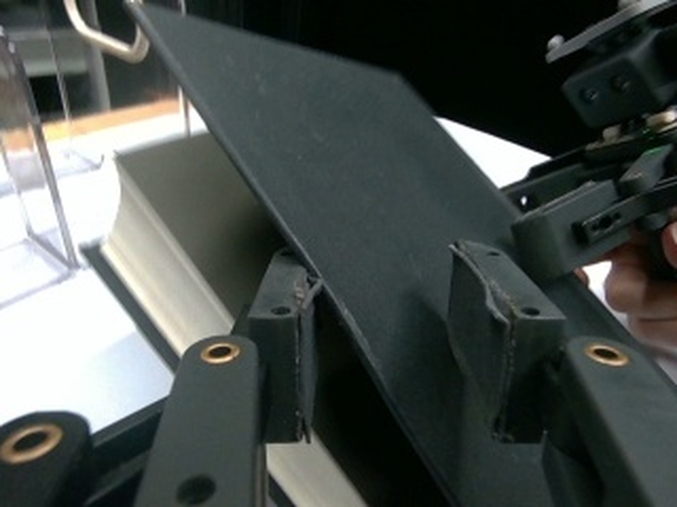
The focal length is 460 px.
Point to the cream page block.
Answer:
(178, 263)

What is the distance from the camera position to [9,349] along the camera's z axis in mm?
200

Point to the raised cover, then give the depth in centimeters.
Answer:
(369, 191), 16.4 centimeters

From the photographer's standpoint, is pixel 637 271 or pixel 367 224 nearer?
pixel 367 224

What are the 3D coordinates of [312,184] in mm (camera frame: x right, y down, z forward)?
(-8, -22, 146)

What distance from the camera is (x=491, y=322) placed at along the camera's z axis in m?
0.082

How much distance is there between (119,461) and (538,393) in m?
0.064

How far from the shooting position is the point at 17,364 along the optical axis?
196 millimetres

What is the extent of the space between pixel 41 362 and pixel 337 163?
15.9cm

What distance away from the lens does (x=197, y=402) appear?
6.0cm

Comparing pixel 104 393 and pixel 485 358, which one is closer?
pixel 485 358

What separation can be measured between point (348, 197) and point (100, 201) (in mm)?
233

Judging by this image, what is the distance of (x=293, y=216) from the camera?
0.370 ft

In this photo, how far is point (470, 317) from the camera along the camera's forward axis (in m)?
0.093

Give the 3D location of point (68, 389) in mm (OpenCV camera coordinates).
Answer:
(-117, 59, 198)

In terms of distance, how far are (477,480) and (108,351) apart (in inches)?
7.24

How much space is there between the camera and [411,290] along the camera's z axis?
13.2 cm

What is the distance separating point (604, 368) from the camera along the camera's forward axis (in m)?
0.065

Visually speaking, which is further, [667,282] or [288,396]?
[667,282]
